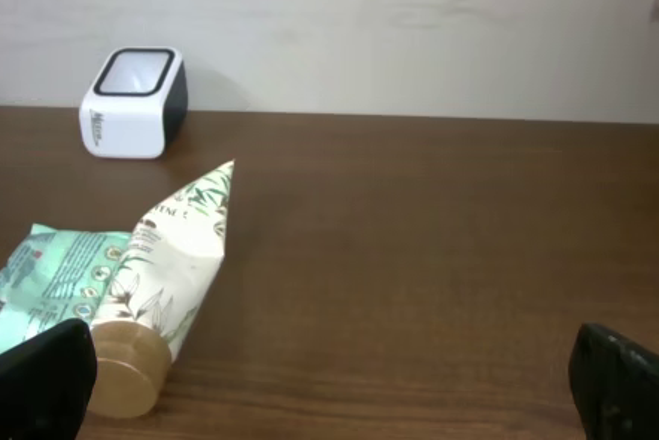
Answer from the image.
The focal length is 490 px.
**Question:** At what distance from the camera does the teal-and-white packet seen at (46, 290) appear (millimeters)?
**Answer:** The z-distance from the camera to the teal-and-white packet seen at (46, 290) is 298 mm.

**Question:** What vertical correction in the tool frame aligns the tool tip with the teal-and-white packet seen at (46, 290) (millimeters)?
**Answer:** The up/down offset of the teal-and-white packet seen at (46, 290) from the tool axis, in gripper coordinates, is 121 mm down.

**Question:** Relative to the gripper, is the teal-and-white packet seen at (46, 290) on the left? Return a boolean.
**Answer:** True

